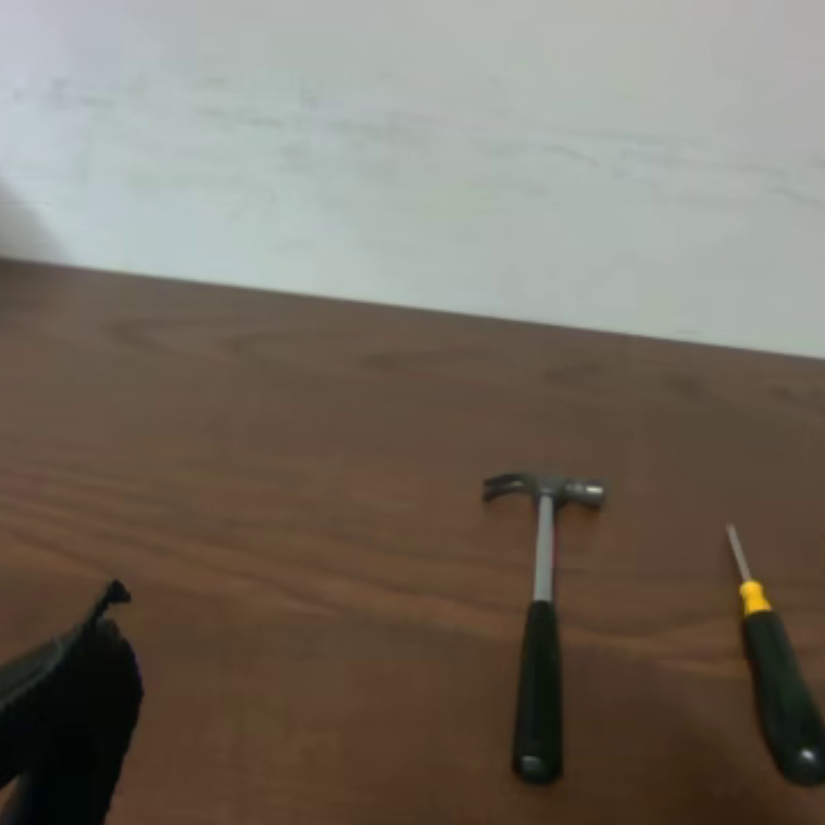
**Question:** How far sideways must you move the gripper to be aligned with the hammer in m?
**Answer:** Should be 0.021 metres right.

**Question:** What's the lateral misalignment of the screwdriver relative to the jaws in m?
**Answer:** It's 0.117 metres right.

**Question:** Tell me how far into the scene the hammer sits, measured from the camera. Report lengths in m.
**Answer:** Its depth is about 0.288 metres.

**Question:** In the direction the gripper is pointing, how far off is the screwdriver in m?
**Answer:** 0.135 metres along the approach axis.

